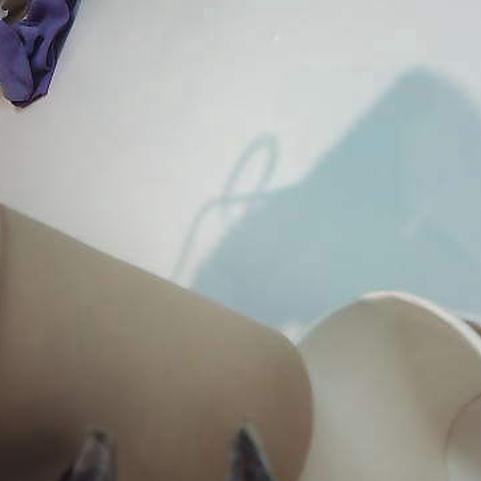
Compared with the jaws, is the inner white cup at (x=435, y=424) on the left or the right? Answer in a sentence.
To line up with the inner white cup at (x=435, y=424), the gripper must shift right.
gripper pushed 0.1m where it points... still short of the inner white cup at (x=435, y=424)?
No.
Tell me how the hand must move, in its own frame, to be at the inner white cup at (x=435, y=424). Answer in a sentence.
It's 0.071m to the right, 0.078m down and 0.064m forward in the gripper's frame.
